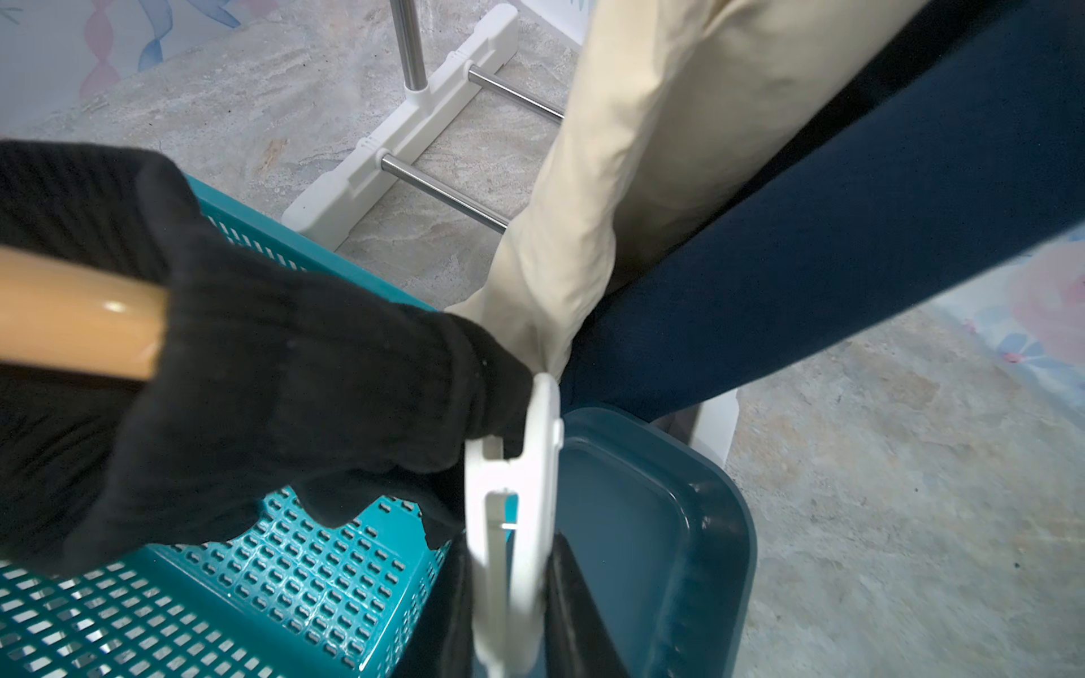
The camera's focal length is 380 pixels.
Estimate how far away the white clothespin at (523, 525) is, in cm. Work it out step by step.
Real span ≈ 2.0 cm
Edge pixels: (466, 520), (554, 529)
Span in the image = √((554 - 466)² + (529 - 520)²) = 88 px
Depth = focal length × real span / span in the image = 380 × 2.0 / 88 = 8.6 cm
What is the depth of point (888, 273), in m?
0.090
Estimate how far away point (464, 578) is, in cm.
8.2
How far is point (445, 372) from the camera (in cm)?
7.9
